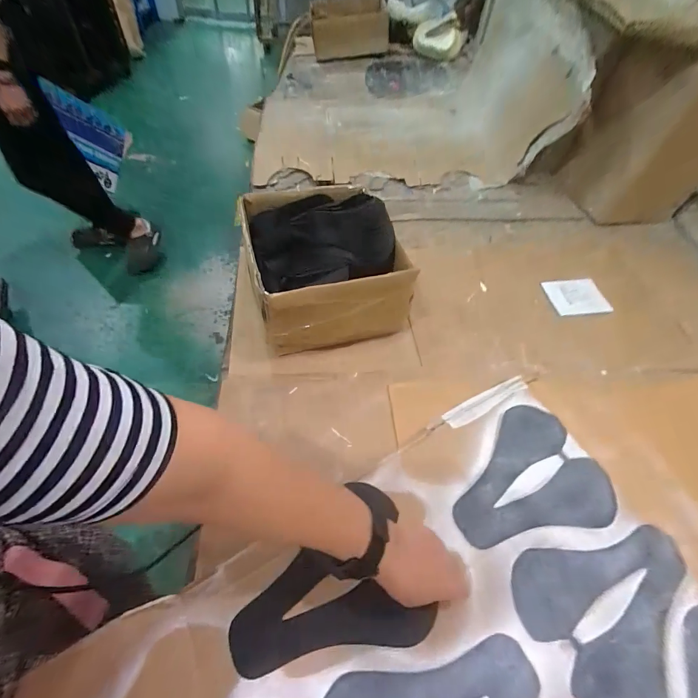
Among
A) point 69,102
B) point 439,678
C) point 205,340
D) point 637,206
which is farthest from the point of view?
point 69,102

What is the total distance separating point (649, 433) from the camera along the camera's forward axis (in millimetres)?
573

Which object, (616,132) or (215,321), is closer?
(616,132)

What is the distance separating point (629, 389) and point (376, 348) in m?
0.440

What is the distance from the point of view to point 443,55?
143.4cm

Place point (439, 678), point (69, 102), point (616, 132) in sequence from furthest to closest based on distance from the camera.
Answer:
point (69, 102) → point (616, 132) → point (439, 678)

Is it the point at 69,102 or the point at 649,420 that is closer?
the point at 649,420

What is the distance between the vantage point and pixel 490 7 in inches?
51.91

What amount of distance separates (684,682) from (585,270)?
734mm

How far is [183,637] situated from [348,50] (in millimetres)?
2069

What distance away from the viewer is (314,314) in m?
0.587

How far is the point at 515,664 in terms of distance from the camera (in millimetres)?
403

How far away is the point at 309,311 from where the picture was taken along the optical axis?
577 millimetres

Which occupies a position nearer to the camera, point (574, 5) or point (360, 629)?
point (360, 629)

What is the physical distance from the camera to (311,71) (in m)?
1.566

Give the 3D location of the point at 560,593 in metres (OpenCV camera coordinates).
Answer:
(0.268, 0.310, 0.447)

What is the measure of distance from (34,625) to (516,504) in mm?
622

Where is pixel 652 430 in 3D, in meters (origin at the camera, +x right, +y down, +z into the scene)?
(0.493, 0.131, 0.572)

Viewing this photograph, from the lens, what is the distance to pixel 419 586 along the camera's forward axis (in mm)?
375

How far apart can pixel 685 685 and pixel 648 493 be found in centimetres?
23.0

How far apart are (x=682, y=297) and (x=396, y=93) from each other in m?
1.221

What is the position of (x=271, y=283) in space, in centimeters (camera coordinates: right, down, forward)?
(-13.5, -11.5, 61.5)

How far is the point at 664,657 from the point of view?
420mm
